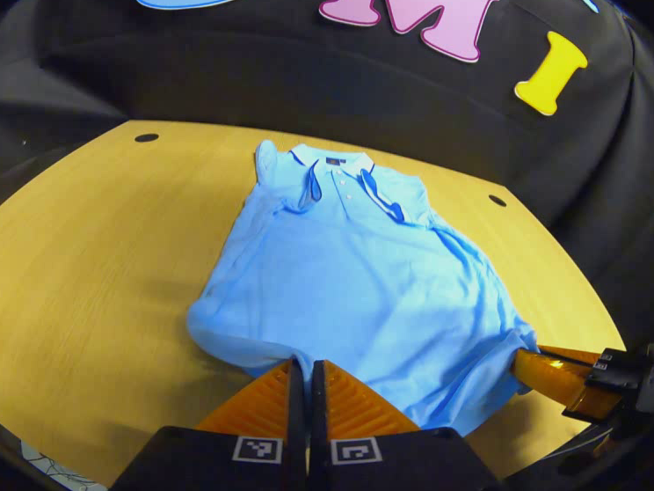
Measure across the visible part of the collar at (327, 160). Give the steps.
Physical size: about 15.7 cm
Edge pixels: (293, 155), (373, 167)
Size in the image = sqrt((373 - 293)^2 + (167 - 155)^2) = 81 px
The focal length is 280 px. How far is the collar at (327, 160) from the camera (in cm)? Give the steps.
Depth = focal length * physical size / size in the image = 280 * 15.7 / 81 = 54.3 cm
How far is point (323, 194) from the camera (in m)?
0.420
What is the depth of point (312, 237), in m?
0.335
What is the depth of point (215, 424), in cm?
7.2
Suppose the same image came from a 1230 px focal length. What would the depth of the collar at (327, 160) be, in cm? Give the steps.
Depth = focal length * physical size / size in the image = 1230 * 15.7 / 81 = 238.4 cm
